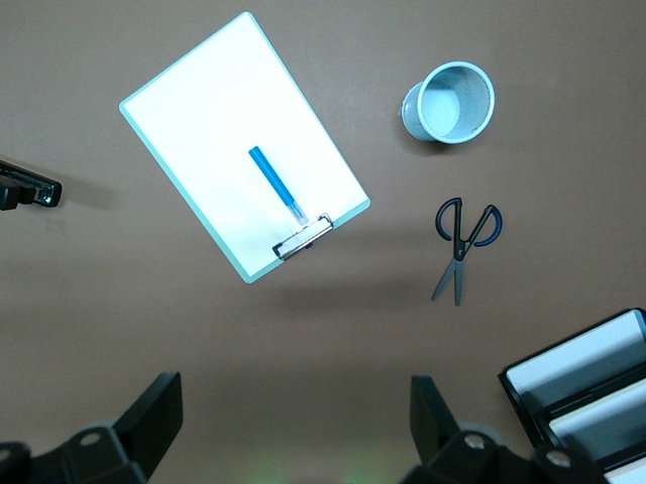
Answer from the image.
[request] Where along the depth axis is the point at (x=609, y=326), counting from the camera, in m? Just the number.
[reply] 0.587
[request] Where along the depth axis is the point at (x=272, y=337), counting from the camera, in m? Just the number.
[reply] 0.606
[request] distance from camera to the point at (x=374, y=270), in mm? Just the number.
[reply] 587
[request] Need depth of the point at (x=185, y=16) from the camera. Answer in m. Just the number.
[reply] 0.515
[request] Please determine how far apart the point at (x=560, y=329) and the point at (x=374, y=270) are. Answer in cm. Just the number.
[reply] 31.0
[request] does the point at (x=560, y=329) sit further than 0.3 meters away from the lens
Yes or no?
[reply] yes
